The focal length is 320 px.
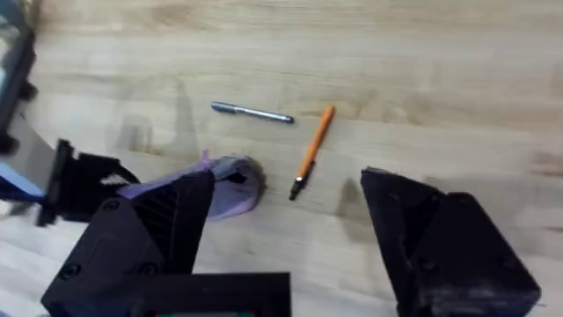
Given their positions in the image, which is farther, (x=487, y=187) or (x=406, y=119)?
(x=406, y=119)

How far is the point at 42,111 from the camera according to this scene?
687 millimetres

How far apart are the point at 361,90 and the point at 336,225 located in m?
0.191

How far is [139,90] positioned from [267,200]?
33.0cm

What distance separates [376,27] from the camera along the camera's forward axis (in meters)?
0.454

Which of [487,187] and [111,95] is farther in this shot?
[111,95]

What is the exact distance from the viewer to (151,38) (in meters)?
0.602

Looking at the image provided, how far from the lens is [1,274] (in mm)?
671

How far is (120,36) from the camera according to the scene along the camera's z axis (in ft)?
2.074

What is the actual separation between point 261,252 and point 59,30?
66.0 cm

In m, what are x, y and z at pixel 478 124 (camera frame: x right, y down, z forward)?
(0.235, -0.036, 0.392)

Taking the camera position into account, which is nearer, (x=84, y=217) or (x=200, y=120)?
(x=84, y=217)

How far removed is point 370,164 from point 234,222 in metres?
0.221

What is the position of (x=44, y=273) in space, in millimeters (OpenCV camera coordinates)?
(-471, 233, 627)

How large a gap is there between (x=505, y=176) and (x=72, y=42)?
2.673 feet

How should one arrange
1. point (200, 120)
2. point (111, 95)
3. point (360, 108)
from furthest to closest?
point (111, 95)
point (200, 120)
point (360, 108)

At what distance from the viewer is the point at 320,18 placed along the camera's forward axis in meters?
0.487

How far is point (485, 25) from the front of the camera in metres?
0.406

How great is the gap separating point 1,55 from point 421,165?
483mm

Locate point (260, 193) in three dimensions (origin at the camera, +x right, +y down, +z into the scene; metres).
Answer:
(-0.037, 0.059, 0.483)

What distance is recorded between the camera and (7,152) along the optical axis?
0.305m

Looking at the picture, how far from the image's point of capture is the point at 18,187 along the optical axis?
0.366m

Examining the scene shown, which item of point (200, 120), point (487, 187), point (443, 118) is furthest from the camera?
point (200, 120)
